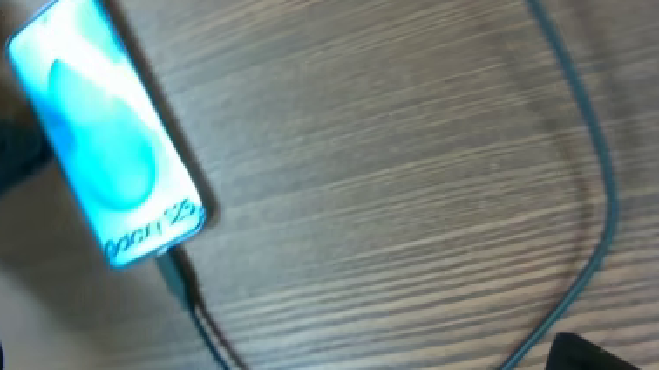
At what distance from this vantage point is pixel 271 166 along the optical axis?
0.912ft

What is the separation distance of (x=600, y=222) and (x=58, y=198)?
0.904ft

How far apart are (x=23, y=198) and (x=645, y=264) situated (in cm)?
31.8

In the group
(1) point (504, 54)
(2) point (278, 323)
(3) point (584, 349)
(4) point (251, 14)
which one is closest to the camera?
(3) point (584, 349)

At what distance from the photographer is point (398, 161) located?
262 millimetres

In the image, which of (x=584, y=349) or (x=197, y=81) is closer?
(x=584, y=349)

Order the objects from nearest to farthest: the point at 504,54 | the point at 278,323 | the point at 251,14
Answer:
1. the point at 504,54
2. the point at 251,14
3. the point at 278,323

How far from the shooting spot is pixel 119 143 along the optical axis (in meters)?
0.288

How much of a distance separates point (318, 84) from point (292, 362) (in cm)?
14.0

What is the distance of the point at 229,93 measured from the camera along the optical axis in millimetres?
277

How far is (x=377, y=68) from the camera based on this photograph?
25.8cm

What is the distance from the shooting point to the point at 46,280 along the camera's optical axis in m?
0.323

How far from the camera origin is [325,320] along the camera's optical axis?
283 millimetres

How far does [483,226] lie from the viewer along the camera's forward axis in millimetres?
258

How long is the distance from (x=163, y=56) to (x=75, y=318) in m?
0.163

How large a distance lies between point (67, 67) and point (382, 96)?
0.170 metres

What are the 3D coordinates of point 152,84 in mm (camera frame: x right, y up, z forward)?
(-93, 53, 287)

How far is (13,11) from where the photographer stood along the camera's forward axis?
0.993ft

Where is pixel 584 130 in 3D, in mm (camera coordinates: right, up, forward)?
(104, 23, 242)

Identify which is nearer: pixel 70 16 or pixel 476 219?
pixel 476 219

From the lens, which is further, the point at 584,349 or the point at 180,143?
the point at 180,143

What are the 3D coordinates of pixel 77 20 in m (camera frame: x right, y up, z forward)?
(-0.133, 0.087, 0.283)

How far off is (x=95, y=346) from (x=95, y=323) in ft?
0.046
